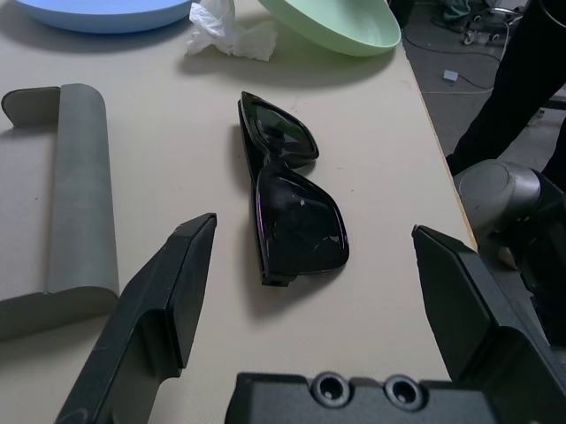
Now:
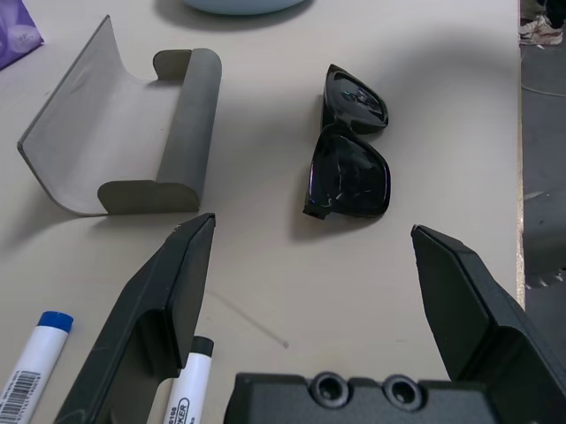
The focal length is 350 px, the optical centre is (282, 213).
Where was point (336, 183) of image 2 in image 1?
[290, 236]
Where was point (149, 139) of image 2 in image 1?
[18, 216]
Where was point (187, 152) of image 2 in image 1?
[88, 234]
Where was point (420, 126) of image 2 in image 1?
[349, 151]
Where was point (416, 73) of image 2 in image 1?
[327, 93]
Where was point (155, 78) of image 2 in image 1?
[9, 126]
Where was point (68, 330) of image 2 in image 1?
out of view
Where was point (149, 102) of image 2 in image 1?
[6, 161]
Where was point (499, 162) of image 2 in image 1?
[432, 178]
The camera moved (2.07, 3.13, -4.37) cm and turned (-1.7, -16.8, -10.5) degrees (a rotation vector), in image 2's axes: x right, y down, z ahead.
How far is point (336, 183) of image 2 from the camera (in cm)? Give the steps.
Same point in image 1: (290, 236)
Lens distortion: small
With the camera's turn undone = (290, 236) rotated by (1.7, 16.8, 10.5) degrees = (392, 237)
Parallax in x = 392 − 336 = 56 px
Pixels from centre = 392 − 282 = 110 px
Depth = (focal length × move right − pixels from centre × move ahead) / parallax = (350 × 2.07 − 110 × (-4.37)) / 56 = (724.5 − (-480.7)) / 56 = 1205.2 / 56 = 21.5 cm
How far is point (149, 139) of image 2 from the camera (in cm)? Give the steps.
Same point in image 1: (18, 216)
Lens distortion: small
With the camera's turn undone = (18, 216) rotated by (1.7, 16.8, 10.5) degrees = (156, 173)
Parallax in y = 173 − 139 = 34 px
Pixels from centre = 173 − 213 = -40 px
Depth = (focal length × move down − pixels from centre × move ahead) / parallax = (350 × 3.13 − (-40) × (-4.37)) / 34 = (1095.5 − 174.8) / 34 = 920.7 / 34 = 27.1 cm
